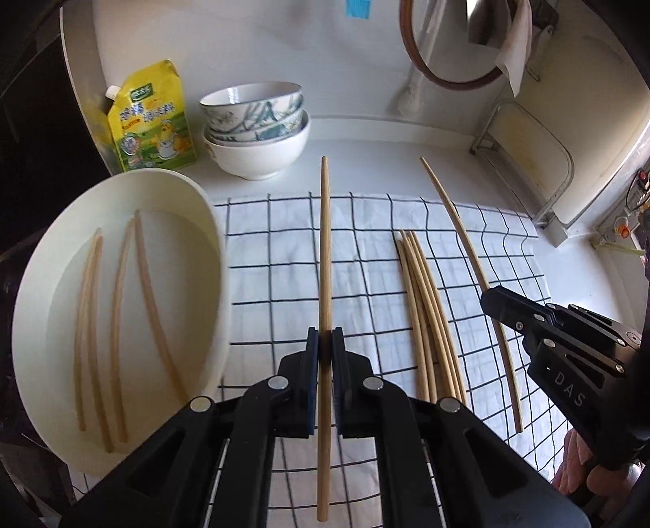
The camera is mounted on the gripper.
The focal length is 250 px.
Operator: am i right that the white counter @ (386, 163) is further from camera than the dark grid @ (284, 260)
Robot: Yes
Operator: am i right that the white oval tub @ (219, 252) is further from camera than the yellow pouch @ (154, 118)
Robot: No
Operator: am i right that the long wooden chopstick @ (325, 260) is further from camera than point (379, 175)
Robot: No
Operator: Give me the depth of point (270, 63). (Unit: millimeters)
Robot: Estimated at 248 millimeters.
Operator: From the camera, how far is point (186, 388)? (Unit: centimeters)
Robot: About 16.0 centimeters.
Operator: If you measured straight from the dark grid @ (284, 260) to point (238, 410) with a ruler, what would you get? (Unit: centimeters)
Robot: Around 19.5 centimeters.
